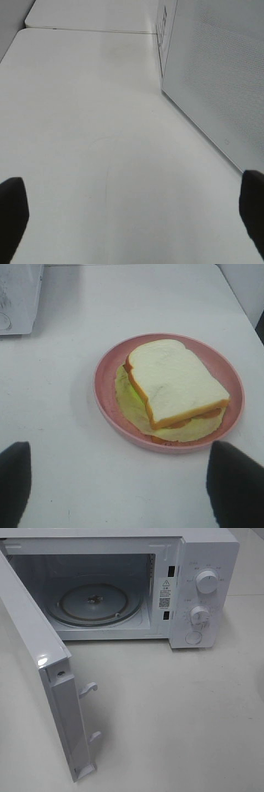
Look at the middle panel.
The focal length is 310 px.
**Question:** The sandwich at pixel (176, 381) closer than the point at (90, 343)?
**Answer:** yes

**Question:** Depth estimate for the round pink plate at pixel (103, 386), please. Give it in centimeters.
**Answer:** Estimated at 44.7 cm.

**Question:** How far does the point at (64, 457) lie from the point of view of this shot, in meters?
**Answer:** 0.392 m, roughly.

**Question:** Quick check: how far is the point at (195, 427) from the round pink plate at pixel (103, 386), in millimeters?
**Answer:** I get 144 mm.

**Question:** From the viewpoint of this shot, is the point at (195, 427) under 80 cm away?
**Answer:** yes

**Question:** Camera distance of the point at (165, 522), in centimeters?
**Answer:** 35.1 cm.

